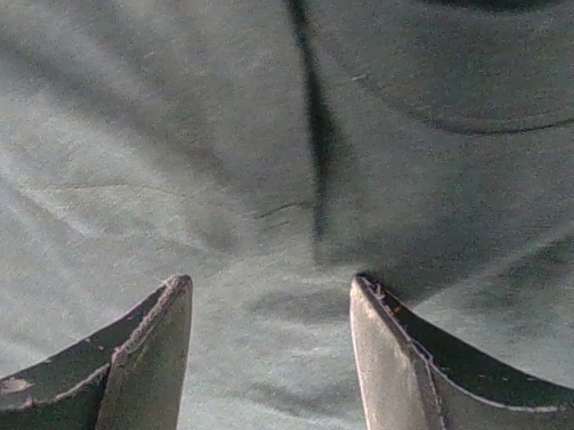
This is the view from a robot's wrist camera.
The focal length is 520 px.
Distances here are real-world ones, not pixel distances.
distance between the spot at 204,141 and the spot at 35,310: 17.7 cm.
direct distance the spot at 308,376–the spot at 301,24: 14.0 cm.
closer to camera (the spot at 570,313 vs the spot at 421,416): The spot at 421,416.
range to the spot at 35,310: 25.7 cm.
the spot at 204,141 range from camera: 13.2 cm.
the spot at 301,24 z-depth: 10.5 cm.
